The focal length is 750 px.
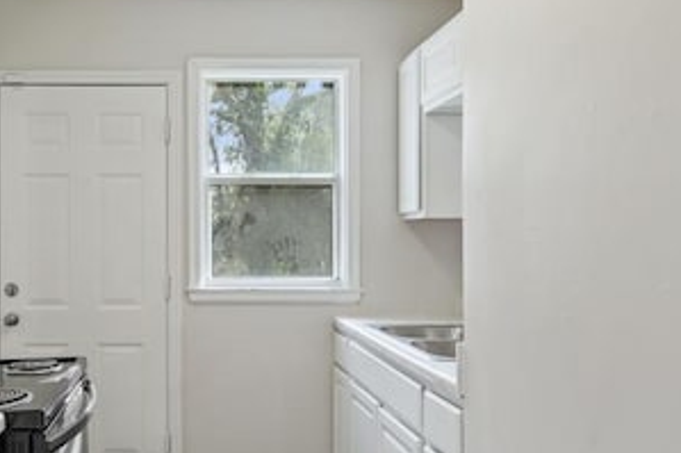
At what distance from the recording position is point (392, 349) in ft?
8.62

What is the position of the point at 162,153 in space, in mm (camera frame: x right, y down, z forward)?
(-857, -352, 3535)

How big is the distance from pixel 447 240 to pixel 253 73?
49.2 inches

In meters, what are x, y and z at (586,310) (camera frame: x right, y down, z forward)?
(0.41, 0.14, 1.38)

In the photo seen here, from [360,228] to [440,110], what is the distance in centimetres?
71

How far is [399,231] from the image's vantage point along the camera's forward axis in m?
3.77

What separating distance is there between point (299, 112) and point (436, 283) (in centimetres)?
108

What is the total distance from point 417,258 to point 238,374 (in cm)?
104

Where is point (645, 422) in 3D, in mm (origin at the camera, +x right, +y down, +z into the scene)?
(442, 291, 1204)

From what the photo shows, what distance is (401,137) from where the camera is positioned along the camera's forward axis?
12.2 feet

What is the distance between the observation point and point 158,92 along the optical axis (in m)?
3.55

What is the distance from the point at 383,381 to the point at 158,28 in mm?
2002

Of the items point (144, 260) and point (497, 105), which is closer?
point (497, 105)

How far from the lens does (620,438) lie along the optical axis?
1.27m

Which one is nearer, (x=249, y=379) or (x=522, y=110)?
(x=522, y=110)

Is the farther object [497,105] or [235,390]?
[235,390]

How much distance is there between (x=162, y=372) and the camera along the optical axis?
3.51 meters

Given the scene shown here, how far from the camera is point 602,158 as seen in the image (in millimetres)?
1333

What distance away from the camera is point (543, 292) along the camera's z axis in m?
1.53

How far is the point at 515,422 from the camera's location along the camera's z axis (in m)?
1.65

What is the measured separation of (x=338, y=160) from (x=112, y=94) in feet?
3.78
